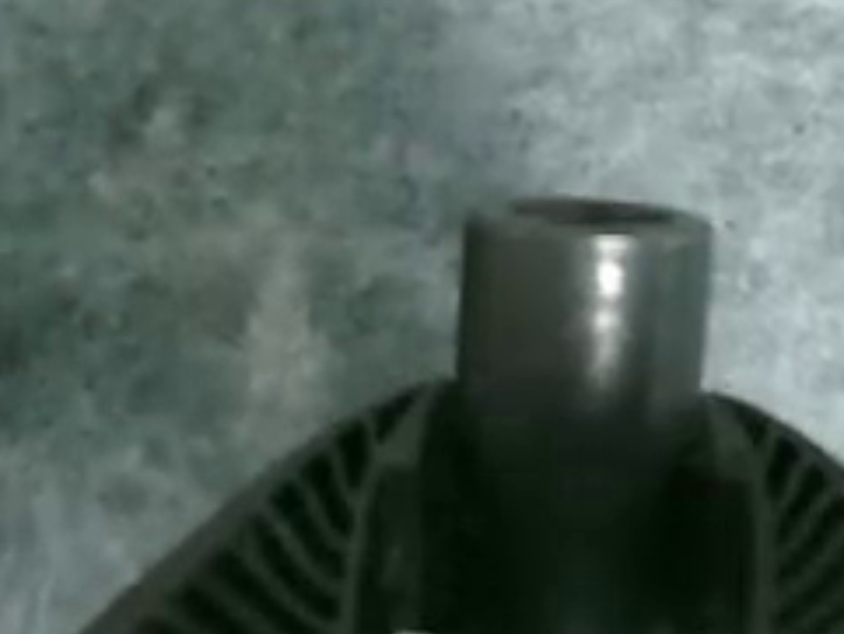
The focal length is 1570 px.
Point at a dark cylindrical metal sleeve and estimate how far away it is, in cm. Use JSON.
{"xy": [579, 415], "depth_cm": 11.3}
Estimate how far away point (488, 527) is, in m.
0.116
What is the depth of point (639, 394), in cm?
11.4
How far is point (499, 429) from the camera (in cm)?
11.5
